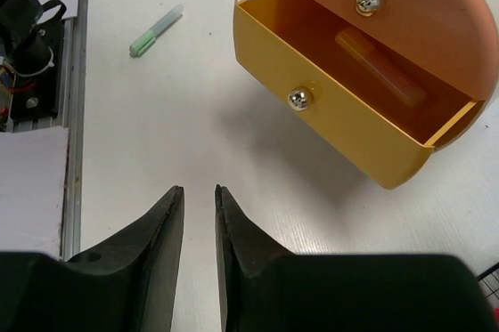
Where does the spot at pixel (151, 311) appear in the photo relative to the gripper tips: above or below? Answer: The spot at pixel (151, 311) appears below the gripper tips in the photo.
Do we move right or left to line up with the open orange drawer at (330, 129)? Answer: Right, I think.
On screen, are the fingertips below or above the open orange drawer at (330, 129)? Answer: In the photo, the fingertips are below the open orange drawer at (330, 129).
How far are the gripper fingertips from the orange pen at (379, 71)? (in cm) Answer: Estimated at 29.5cm.
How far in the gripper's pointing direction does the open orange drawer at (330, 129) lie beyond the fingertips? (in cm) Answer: That'd be 14.5cm.
